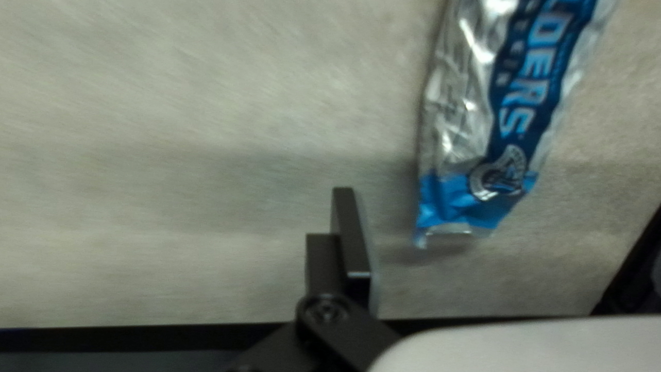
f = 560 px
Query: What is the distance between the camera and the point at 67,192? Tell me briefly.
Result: Looks like 20.6 cm.
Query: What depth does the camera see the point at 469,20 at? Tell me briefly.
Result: About 18.0 cm from the camera.
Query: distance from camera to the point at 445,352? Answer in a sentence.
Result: That's 7.8 cm.
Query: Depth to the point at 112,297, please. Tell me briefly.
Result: Somewhere near 24.4 cm.
